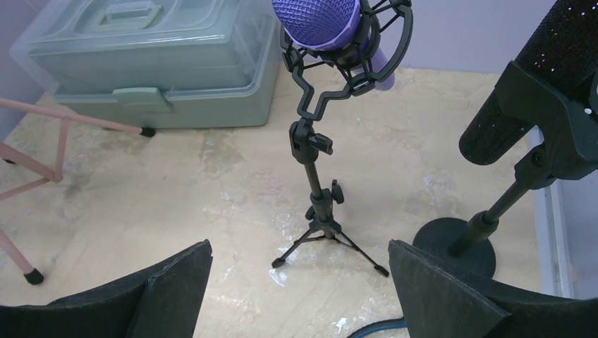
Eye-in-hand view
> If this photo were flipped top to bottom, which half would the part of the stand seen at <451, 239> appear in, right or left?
Right.
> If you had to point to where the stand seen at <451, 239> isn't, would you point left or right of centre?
Left.
